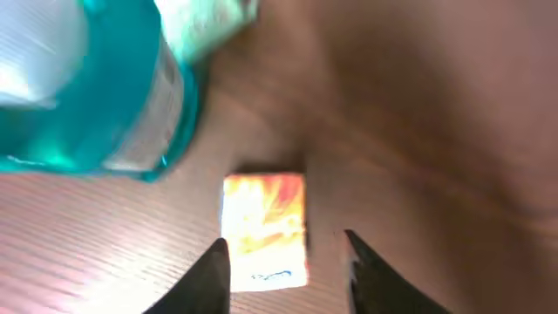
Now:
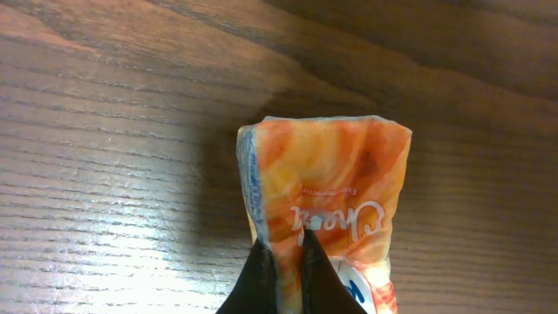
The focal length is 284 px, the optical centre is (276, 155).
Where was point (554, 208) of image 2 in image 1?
[488, 260]
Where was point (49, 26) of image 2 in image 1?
[264, 120]
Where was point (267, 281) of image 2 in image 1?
on the gripper
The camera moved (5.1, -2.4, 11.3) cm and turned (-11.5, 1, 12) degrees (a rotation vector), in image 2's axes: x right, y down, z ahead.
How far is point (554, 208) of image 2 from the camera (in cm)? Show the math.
In image 1: (488, 260)
Lens distortion: small
Without the rotation = (488, 260) rotated by (11.5, -1, -12) degrees = (483, 156)
Parallax in x = 483 − 554 = -71 px
Pixels from centre = 483 − 276 = 207 px
Depth = (focal length × move right − pixels from centre × move ahead) ÷ parallax = (284 × 5.1 − 207 × 11.3) ÷ (-71) = (1448.4 − 2339.1) ÷ (-71) = -890.7 ÷ (-71) = 12.5 cm
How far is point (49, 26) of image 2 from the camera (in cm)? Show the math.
In image 1: (264, 120)
Lens distortion: small
Without the rotation = (264, 120) rotated by (11.5, -1, -12) degrees = (245, 64)
Parallax in x = 245 − 49 = 196 px
Pixels from centre = 245 − 276 = -31 px
Depth = (focal length × move right − pixels from centre × move ahead) ÷ parallax = (284 × 5.1 − (-31) × 11.3) ÷ 196 = (1448.4 − (-350.3)) ÷ 196 = 1798.7 ÷ 196 = 9.2 cm
